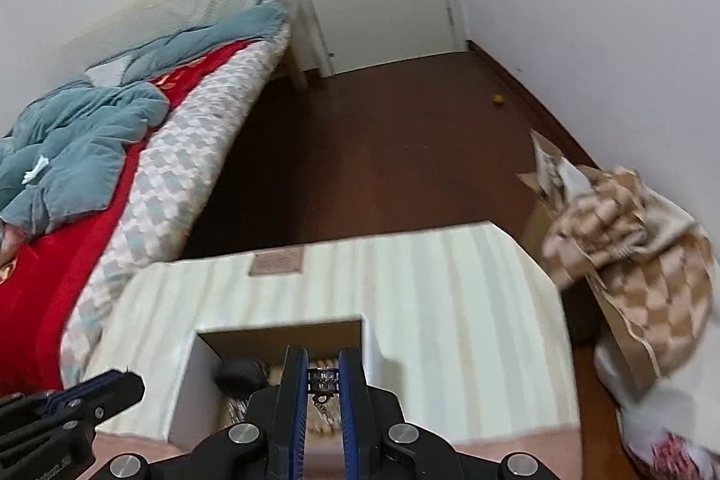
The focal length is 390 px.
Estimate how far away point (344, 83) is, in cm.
209.8
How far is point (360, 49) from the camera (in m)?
2.11
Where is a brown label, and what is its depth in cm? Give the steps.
Position in the image: (274, 261)
Edge pixels: (251, 263), (303, 259)
Size in the image = √((303 − 251)² + (263 − 259)²) = 52 px
Real size ≈ 7.3 cm
Depth = focal length × real size ÷ size in the image = 390 × 7.3 ÷ 52 = 54.8 cm
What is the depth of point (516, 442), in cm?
27.7
